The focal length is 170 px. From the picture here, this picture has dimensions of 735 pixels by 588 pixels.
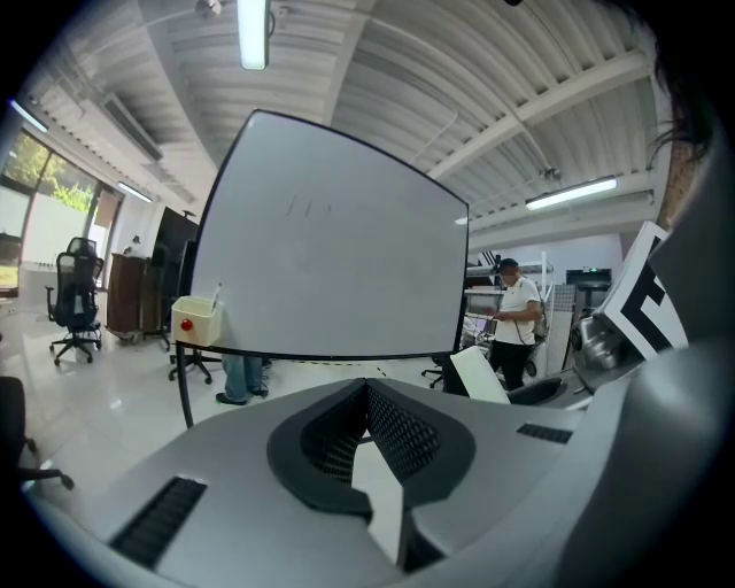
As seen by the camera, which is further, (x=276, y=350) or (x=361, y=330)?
(x=361, y=330)

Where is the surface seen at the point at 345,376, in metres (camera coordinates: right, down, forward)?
(-0.324, 1.189, 2.340)

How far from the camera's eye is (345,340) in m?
0.612

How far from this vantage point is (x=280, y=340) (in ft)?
1.691

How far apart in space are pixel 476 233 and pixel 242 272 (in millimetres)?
4326

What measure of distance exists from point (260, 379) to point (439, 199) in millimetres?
1911

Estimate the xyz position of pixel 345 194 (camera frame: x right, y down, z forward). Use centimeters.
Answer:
(-8.4, -36.8, 59.0)

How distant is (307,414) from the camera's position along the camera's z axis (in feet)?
0.217

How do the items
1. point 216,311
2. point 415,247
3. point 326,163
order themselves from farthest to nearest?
point 415,247
point 326,163
point 216,311

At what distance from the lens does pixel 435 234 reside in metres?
0.797

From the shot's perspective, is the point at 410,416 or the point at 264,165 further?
the point at 264,165

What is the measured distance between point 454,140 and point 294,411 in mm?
2636

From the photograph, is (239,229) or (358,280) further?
(358,280)

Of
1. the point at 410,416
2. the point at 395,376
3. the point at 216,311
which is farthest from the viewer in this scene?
the point at 395,376

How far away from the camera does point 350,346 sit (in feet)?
2.044

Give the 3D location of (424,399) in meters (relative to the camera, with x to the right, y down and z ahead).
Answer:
(0.029, 0.055, 0.080)

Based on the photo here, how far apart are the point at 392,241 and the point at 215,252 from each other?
62.6cm

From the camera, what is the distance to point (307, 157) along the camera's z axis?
1.700ft

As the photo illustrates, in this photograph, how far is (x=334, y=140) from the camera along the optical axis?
556mm

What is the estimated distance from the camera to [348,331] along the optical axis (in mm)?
617

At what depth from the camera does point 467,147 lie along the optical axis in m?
1.518

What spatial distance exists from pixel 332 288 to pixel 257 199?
0.389 meters

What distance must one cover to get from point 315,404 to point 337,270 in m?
0.538
